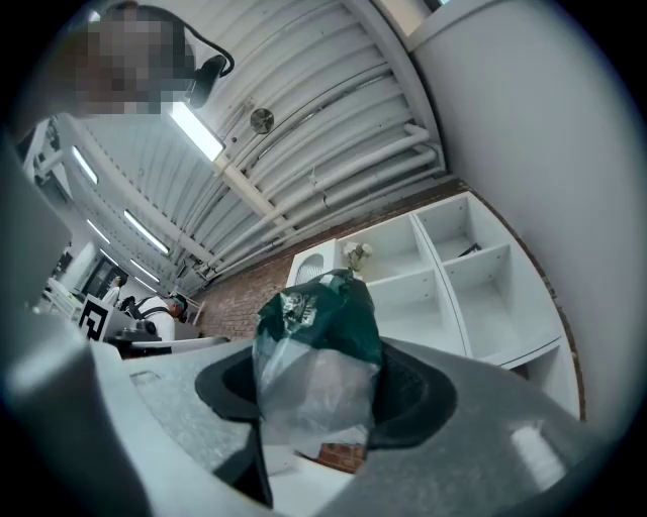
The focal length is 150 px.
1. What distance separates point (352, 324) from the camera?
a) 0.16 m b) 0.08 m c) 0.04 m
b) 0.08 m
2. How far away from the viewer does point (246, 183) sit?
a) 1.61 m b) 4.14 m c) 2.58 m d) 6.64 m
a) 1.61 m
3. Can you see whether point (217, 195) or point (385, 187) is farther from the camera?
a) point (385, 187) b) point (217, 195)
b) point (217, 195)
